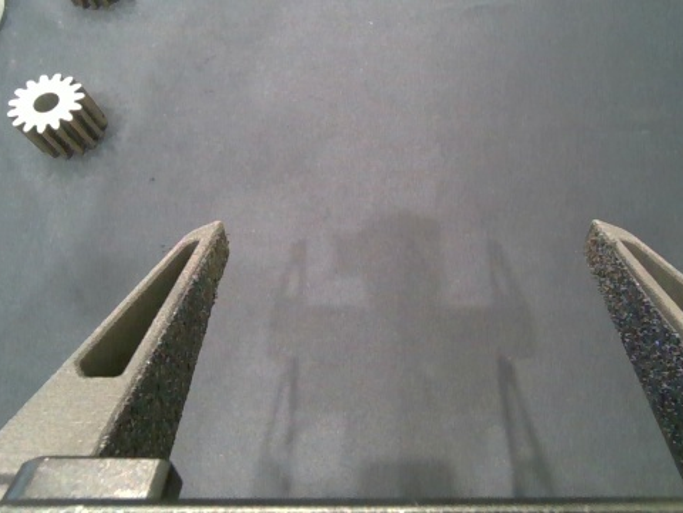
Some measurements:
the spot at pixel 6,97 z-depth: 30.8 centimetres
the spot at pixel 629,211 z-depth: 25.0 centimetres
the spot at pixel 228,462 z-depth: 21.3 centimetres
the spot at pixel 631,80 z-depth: 28.5 centimetres
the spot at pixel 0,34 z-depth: 33.1 centimetres
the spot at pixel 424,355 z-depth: 22.6 centimetres
